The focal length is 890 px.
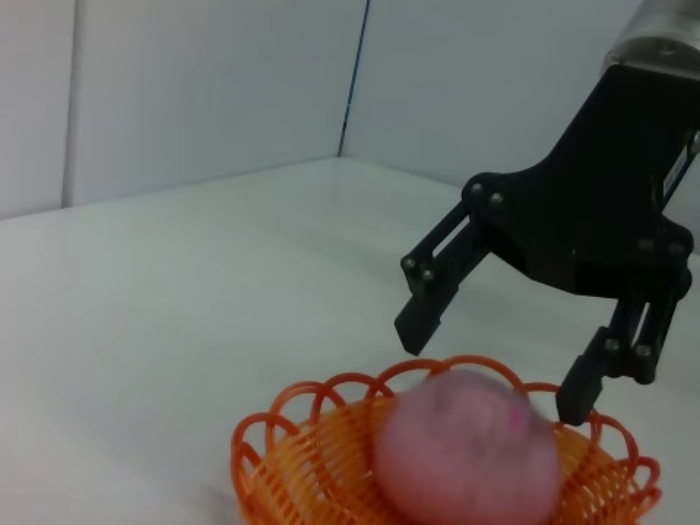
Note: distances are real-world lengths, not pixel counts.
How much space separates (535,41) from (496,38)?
3.4 centimetres

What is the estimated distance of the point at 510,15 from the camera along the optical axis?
2.531 ft

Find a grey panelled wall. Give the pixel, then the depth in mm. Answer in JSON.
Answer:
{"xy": [141, 59], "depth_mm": 563}

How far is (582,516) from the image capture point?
0.294 m

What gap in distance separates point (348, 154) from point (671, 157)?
0.573 metres

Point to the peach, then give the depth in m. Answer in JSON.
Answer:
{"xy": [465, 454], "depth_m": 0.278}

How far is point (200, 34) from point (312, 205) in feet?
0.495

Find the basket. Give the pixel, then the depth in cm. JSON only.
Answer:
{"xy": [316, 514], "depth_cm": 28.3}

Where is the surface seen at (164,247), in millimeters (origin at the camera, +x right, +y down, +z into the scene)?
(-111, -9, 529)

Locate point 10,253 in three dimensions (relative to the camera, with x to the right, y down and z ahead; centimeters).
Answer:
(-18.1, -0.5, 47.0)

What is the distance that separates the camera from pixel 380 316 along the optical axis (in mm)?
492

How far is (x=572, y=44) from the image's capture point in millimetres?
759

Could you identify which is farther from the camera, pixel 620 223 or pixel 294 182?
pixel 294 182

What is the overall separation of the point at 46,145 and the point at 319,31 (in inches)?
11.99

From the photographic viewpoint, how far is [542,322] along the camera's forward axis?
1.741ft

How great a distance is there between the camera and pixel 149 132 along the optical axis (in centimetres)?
59.5

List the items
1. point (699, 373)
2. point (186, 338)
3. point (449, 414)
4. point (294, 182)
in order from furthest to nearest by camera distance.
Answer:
point (294, 182) > point (699, 373) > point (186, 338) > point (449, 414)

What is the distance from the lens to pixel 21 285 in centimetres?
43.6

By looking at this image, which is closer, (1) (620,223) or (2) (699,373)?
(1) (620,223)

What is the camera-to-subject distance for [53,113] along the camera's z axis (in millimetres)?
513
